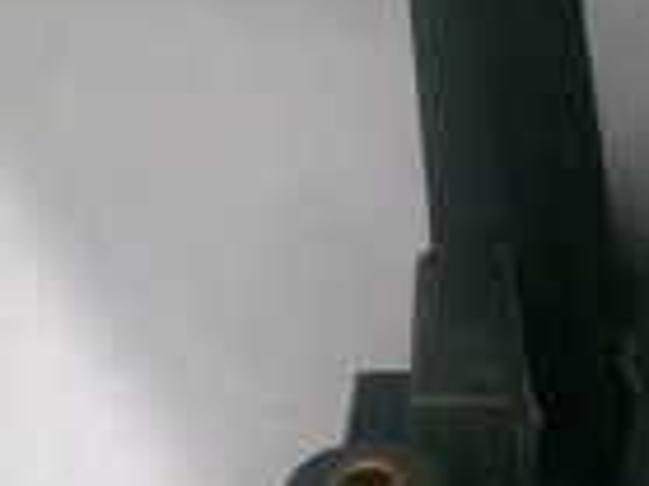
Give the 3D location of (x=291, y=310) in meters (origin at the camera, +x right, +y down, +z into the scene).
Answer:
(-0.004, 0.010, 0.151)

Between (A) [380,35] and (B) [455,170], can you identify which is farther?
(A) [380,35]

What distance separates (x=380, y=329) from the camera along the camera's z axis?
0.145 metres

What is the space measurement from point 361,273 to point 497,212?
0.060 metres

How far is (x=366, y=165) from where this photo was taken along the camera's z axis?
164mm

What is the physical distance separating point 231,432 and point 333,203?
1.58 inches

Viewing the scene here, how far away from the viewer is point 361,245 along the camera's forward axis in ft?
0.508

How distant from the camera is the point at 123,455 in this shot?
143mm

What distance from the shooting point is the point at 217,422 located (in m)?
0.143

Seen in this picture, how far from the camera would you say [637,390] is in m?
0.078

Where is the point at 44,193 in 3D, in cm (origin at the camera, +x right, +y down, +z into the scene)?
(-4.5, -0.8, 17.6)

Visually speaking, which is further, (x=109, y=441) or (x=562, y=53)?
(x=109, y=441)

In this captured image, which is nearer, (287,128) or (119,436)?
(119,436)

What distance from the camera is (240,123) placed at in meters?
0.176

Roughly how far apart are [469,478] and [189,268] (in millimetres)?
93

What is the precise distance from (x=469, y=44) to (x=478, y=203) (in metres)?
0.015

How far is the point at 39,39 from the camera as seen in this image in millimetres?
200
